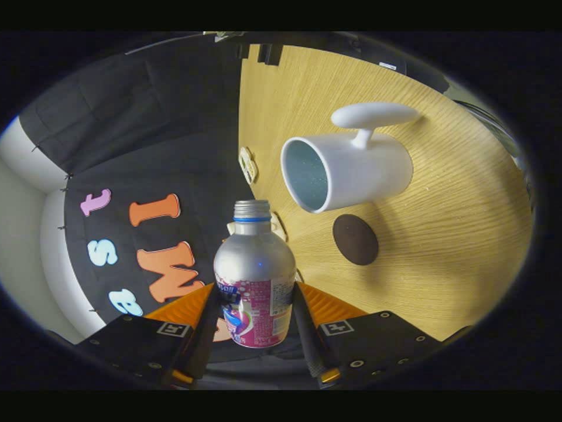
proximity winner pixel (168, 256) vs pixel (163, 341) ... Pixel (163, 341).
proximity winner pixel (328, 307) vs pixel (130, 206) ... Pixel (328, 307).
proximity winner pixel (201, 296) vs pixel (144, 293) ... Pixel (201, 296).
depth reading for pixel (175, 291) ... 64.9 cm.
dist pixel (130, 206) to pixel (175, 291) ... 46.6 cm.
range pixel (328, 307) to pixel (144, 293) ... 87.1 cm.
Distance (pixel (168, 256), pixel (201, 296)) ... 68.8 cm.
